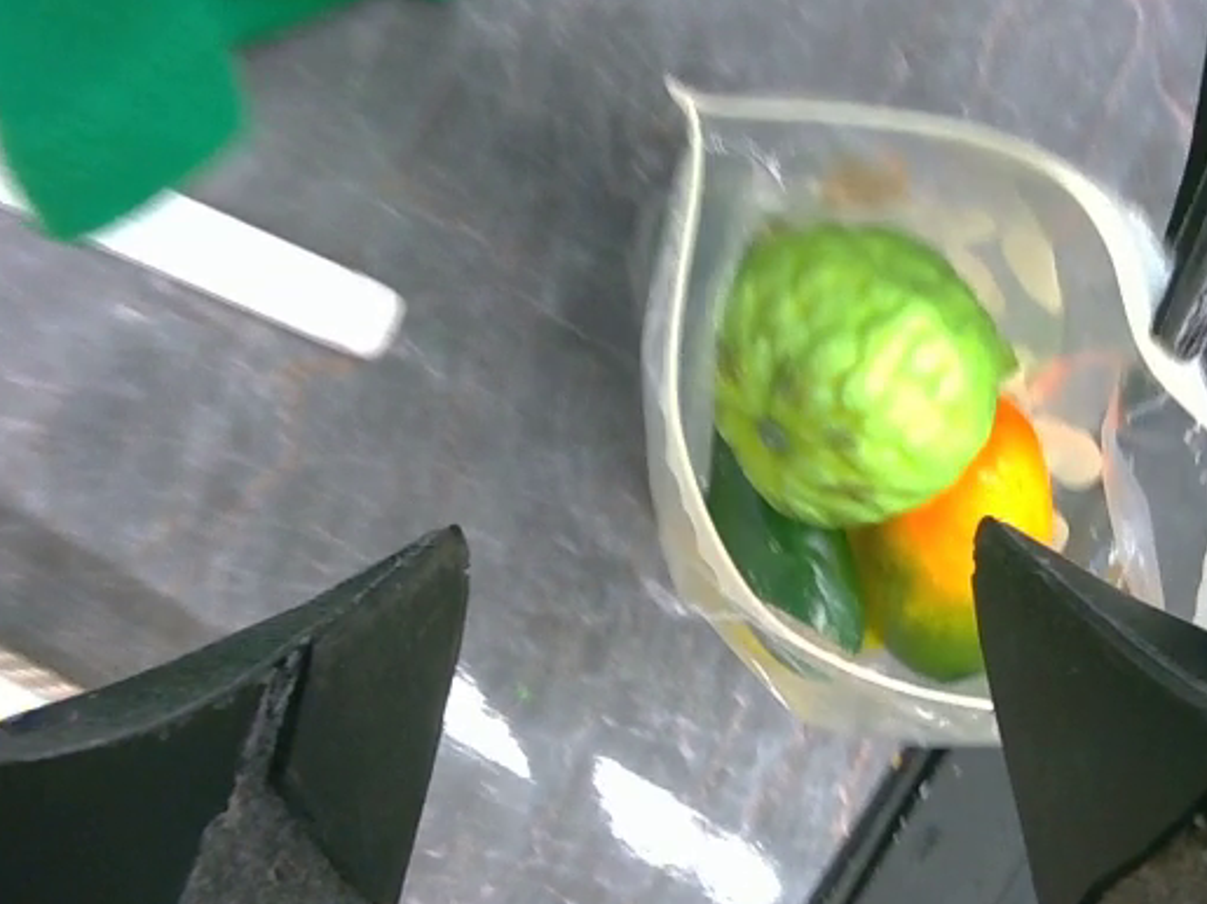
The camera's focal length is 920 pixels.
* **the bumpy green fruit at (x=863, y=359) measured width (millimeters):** 67
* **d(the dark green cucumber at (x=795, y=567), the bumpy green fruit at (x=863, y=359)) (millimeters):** 80
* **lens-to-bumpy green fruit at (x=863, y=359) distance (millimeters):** 201
